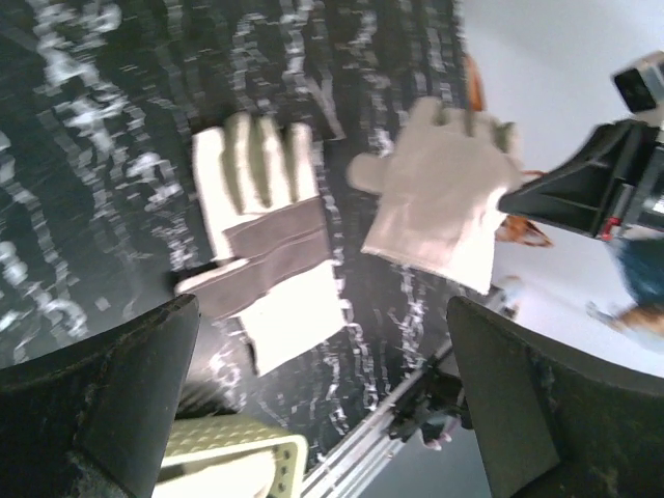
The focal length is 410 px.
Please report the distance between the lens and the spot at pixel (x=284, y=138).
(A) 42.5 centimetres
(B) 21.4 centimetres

A

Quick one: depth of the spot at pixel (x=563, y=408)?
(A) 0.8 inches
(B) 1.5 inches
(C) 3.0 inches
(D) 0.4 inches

C

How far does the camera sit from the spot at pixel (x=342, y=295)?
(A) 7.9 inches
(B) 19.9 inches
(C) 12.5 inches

B

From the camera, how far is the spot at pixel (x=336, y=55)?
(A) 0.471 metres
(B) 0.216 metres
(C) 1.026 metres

A

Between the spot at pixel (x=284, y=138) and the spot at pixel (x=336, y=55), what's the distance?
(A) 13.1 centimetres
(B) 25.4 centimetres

A

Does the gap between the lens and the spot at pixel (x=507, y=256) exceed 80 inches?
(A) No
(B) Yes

A

